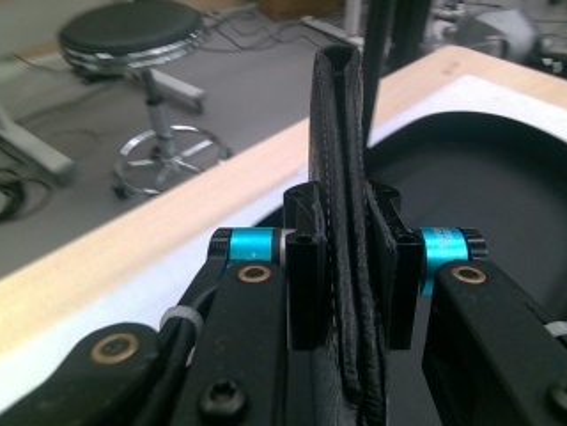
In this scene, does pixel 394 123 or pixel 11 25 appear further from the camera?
pixel 11 25

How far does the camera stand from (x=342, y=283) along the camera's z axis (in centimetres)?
8.1

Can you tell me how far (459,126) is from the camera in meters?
0.307

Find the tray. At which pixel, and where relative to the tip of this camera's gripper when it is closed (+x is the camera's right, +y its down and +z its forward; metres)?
(504, 190), offset (0.151, -0.023, 0.170)

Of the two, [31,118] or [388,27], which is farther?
[31,118]

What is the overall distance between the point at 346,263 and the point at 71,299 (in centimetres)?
20.1

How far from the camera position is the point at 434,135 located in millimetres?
308

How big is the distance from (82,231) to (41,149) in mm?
383

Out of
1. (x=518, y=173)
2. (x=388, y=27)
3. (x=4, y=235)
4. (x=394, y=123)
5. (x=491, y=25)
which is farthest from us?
(x=491, y=25)

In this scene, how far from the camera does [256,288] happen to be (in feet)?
0.230

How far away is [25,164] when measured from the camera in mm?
1326

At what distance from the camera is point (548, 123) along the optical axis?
0.357 m

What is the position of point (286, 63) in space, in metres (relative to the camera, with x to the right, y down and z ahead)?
(0.016, -0.735, 1.879)

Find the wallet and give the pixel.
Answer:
(341, 134)

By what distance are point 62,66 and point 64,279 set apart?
201.4 centimetres

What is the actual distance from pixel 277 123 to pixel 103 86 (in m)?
0.833

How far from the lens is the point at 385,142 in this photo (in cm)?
28.4

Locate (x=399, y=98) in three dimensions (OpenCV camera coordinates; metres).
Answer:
(0.129, -0.126, 0.417)

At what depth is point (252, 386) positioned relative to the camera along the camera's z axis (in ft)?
0.163
